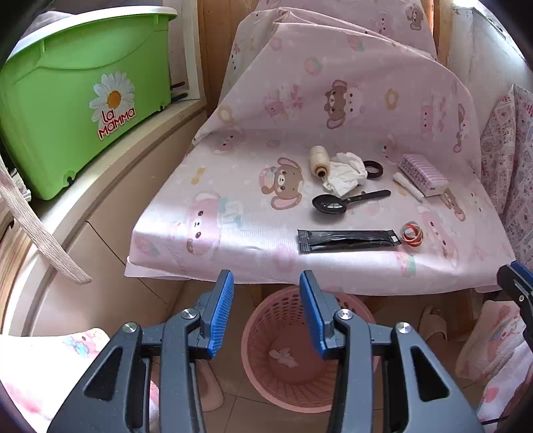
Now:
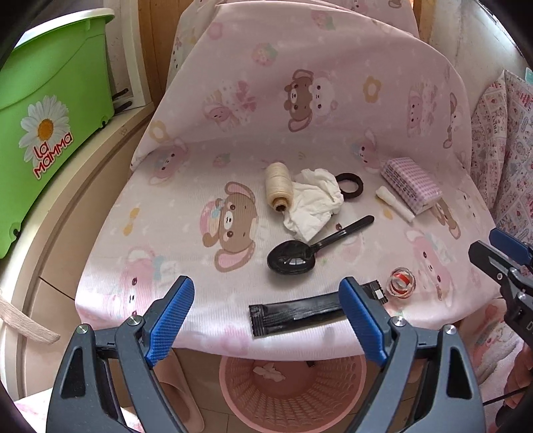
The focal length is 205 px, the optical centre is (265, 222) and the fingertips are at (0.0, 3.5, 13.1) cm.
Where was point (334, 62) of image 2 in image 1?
[363, 76]
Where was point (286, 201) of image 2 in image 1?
[326, 169]
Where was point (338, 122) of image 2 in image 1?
[365, 124]
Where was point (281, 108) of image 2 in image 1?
[322, 109]
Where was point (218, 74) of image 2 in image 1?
[278, 76]
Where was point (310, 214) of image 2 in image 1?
[342, 181]
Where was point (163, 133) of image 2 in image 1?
[229, 116]
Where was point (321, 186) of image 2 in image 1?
[351, 164]
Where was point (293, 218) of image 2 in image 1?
[330, 182]
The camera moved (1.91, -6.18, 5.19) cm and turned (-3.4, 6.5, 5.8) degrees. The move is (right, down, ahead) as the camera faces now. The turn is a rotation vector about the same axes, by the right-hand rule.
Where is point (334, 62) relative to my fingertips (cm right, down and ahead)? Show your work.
Same point in image 1: (363, 76)
Lens distortion: too large to triangulate
Depth ~ 16.6 cm
Right of the camera ~ 7.7 cm
Down from the camera ~ -17.7 cm
Offset = (right, down, depth) - fingertips = (7.7, -17.7, 16.6) - (0.0, 3.5, 13.1) = (7.7, -21.2, 3.5) cm
Is that point where the fingertips would close? no
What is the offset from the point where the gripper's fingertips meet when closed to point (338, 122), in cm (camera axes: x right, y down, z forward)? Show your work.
Same point in image 1: (365, 124)
Lens distortion: too large to triangulate
Depth ~ 23.1 cm
Right of the camera ~ 9.6 cm
Down from the camera ~ -13.0 cm
Offset = (right, down, depth) - fingertips = (9.6, -13.0, 23.1) - (0.0, 3.5, 13.1) = (9.6, -16.5, 10.0) cm
Is that point where the fingertips would close? no
